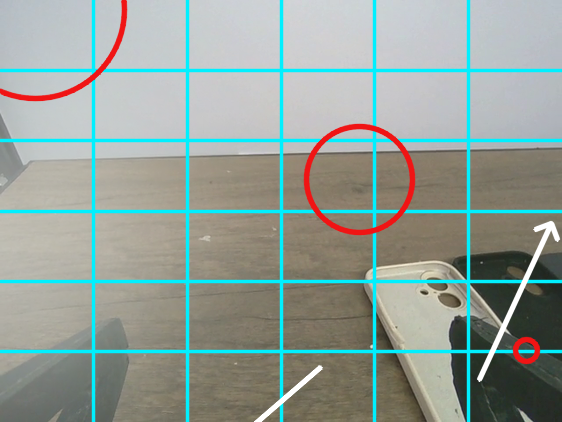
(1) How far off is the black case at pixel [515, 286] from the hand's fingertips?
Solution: 25.4 centimetres
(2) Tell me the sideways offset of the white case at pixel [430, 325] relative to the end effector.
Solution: 10.0 centimetres right
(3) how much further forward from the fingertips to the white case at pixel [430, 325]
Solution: 11.0 centimetres
